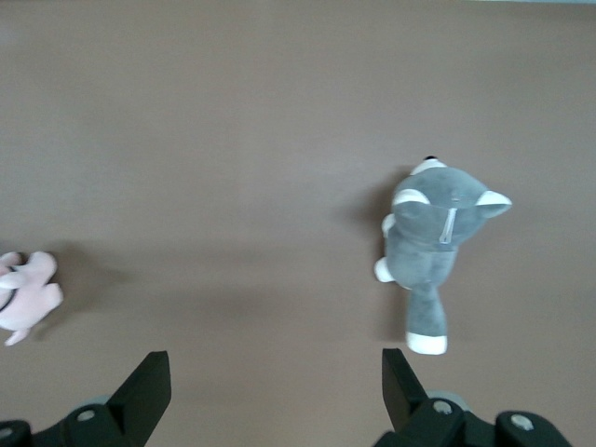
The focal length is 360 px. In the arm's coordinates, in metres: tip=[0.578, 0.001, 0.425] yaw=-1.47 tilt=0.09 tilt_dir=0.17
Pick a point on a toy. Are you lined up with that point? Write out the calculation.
Toy: pixel (441, 205)
Where the gripper would land: (293, 253)
Offset right in the picture: about 0.183 m
Offset up in the picture: about 0.073 m
Picture right, in the arm's axes = (cos(yaw), sin(yaw)) = (cos(-1.47), sin(-1.47)) = (0.101, -0.995)
Picture up, in the arm's axes = (-sin(yaw), cos(yaw)) = (0.995, 0.101)
Move = offset right * picture right + offset up * picture up = 0.183 * (0.101, -0.995) + 0.073 * (0.995, 0.101) = (0.091, -0.175) m
Goal = tip + move = (0.578, 0.001) + (0.091, -0.175) = (0.669, -0.174) m
Length of the move = sqrt(0.091^2 + (-0.175)^2) = 0.197 m
Lined up (within 0.02 m)? 0.197 >= 0.02, so no
